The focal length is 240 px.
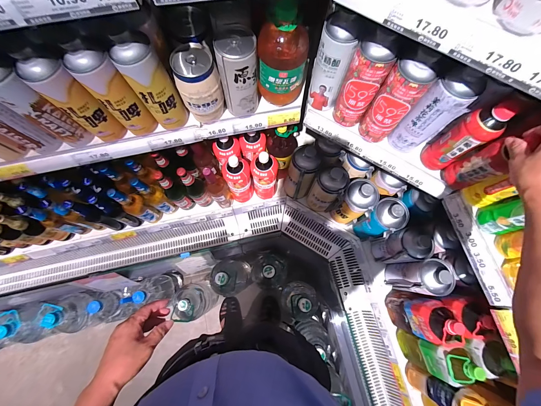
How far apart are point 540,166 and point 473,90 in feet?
0.551

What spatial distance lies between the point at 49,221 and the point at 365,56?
1.020 metres

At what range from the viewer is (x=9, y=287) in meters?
1.107

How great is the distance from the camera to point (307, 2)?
0.436 meters

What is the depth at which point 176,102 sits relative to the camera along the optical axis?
1.814 ft

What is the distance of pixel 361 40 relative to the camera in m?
0.450

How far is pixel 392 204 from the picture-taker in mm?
748

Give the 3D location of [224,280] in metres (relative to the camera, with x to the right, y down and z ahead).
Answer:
(-0.186, 0.314, 0.961)

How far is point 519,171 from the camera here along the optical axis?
358 millimetres

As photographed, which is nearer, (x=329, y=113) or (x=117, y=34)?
(x=117, y=34)

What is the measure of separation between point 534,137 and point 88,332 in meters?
1.683

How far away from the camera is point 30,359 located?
1.139 m

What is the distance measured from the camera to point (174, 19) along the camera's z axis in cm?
50.2

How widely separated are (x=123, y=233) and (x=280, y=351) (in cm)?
81.9

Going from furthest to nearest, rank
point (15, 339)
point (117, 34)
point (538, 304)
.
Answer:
1. point (15, 339)
2. point (117, 34)
3. point (538, 304)

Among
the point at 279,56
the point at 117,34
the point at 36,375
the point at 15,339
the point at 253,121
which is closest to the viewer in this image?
the point at 117,34

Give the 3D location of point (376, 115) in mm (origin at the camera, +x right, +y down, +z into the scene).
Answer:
(242, -198, 542)

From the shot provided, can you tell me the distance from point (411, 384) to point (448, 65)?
954mm

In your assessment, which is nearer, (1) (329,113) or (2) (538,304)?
(2) (538,304)

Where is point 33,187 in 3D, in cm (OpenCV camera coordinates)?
(-73.7, -4.9, 74.1)

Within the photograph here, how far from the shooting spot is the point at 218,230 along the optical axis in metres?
1.041

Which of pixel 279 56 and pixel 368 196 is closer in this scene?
pixel 279 56

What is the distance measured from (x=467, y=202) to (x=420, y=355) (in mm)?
513
